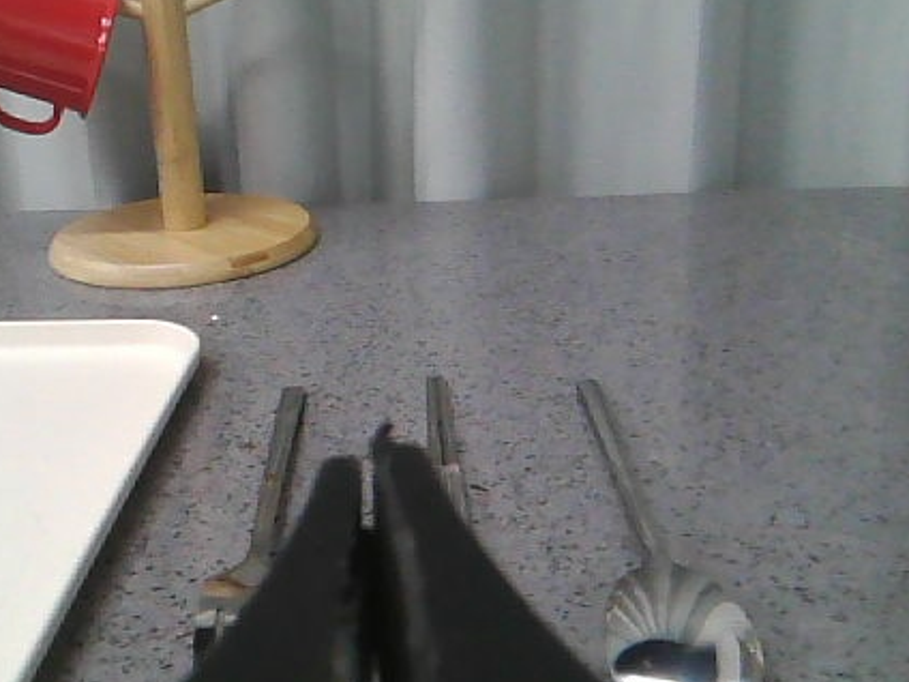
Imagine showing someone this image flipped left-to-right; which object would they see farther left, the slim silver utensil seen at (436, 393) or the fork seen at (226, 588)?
the slim silver utensil
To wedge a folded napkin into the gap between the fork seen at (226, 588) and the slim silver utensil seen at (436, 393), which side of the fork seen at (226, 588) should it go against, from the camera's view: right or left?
right
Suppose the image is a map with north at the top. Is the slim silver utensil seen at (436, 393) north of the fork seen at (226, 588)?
yes
